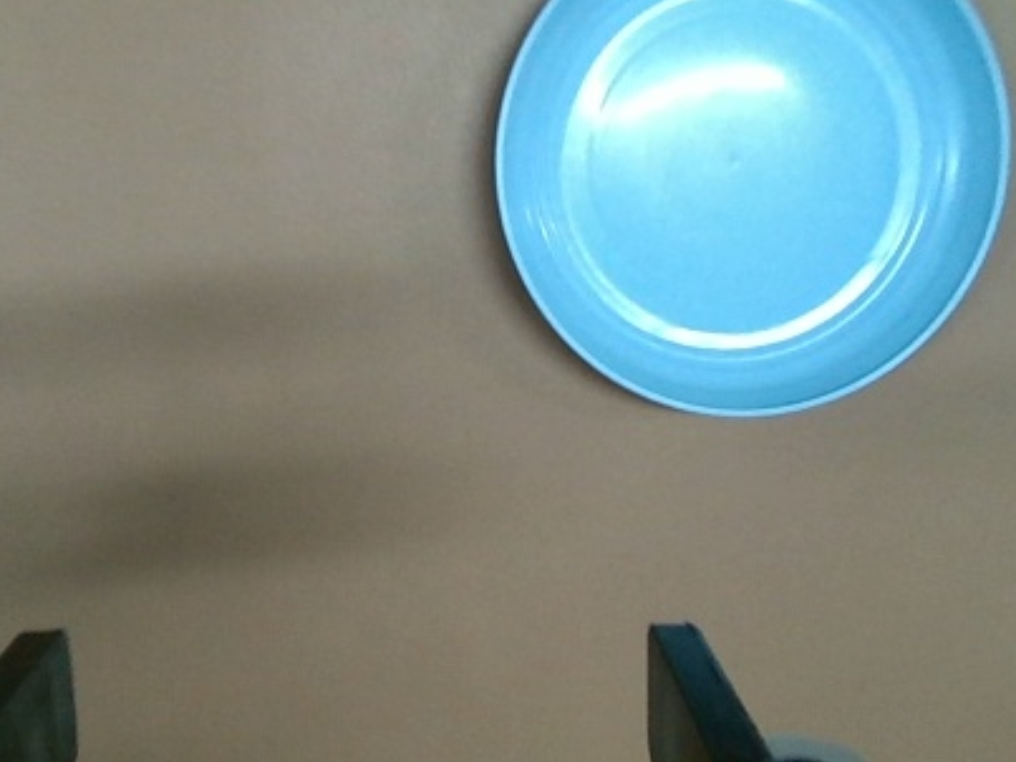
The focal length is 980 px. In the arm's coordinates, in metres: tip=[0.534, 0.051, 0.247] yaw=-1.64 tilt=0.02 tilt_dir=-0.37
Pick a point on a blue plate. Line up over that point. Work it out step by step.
Blue plate: pixel (755, 160)
Going straight down, the gripper lands at: (391, 374)
Gap right in the picture ≈ 0.147 m
Gap up in the picture ≈ 0.084 m
Picture right, in the arm's axes = (cos(yaw), sin(yaw)) = (cos(-1.64), sin(-1.64)) = (-0.069, -0.998)
Picture up, in the arm's axes = (-sin(yaw), cos(yaw)) = (0.998, -0.069)
Move = gap right · picture right + gap up · picture up = 0.147 · (-0.069, -0.998) + 0.084 · (0.998, -0.069) = (0.074, -0.153) m
Goal = tip + move = (0.534, 0.051) + (0.074, -0.153) = (0.608, -0.102) m
Distance to move = √(0.074² + (-0.153)²) = 0.170 m
Lined up before the move (within 0.02 m)? 0.170 ≥ 0.02, so no
